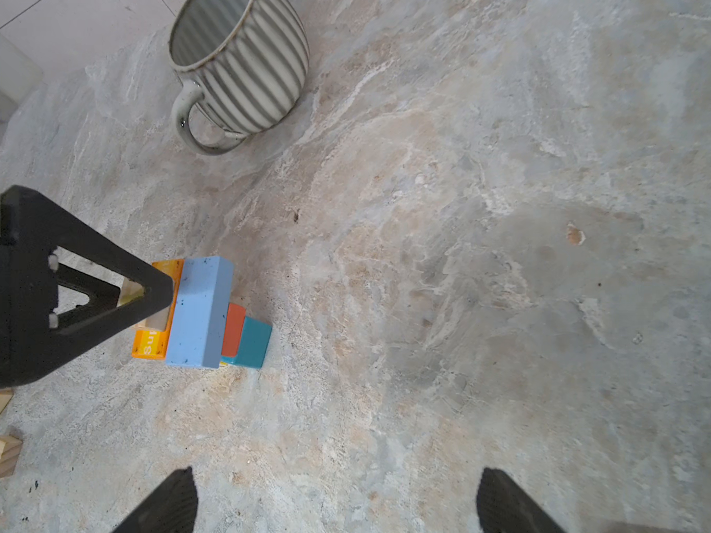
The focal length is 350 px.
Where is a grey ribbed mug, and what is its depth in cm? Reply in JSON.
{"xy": [239, 53], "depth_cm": 23.4}
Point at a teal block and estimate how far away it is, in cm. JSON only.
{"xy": [256, 331], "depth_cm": 23.7}
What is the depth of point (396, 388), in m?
0.20
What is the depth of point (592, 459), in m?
0.16
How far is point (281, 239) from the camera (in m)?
0.27
